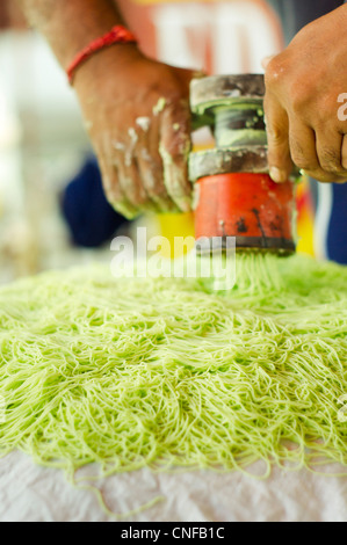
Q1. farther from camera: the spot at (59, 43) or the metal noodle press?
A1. the spot at (59, 43)

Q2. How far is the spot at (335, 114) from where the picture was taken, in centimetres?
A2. 48.7 cm

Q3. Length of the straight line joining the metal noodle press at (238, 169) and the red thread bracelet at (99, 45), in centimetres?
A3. 20.6 cm

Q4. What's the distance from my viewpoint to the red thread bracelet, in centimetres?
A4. 67.1 cm

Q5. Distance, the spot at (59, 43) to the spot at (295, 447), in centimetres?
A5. 46.1 cm

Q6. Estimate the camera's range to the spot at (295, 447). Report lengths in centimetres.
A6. 45.7 cm

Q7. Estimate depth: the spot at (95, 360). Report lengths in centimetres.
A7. 50.1 cm

